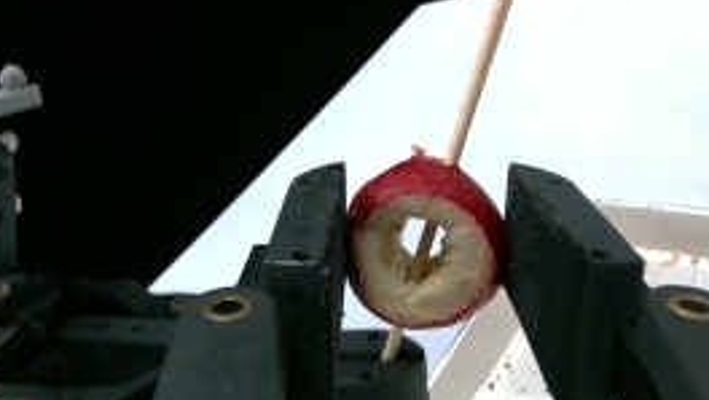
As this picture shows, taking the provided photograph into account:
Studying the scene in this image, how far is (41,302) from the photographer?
14.5cm

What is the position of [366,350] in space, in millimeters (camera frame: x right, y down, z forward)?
(3, 33, 128)

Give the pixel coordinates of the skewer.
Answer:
(495, 22)

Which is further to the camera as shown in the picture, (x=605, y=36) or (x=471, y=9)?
(x=471, y=9)

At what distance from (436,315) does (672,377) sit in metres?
0.035

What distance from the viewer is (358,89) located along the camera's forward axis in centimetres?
54.2

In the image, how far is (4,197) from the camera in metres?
0.140

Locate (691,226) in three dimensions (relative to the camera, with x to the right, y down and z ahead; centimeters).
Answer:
(11.7, 0.9, 19.7)

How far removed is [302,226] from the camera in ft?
0.263

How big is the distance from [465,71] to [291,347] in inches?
15.22

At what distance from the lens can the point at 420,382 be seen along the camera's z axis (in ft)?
0.395

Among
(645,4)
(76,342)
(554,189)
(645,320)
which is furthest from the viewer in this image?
(645,4)

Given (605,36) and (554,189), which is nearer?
(554,189)

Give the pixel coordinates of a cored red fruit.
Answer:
(422, 245)

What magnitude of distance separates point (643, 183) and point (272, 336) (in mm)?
225

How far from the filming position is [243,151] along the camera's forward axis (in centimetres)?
142.8

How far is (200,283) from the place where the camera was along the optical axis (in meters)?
0.441

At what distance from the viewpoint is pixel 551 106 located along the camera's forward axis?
329 mm

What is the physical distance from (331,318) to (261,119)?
4.593ft
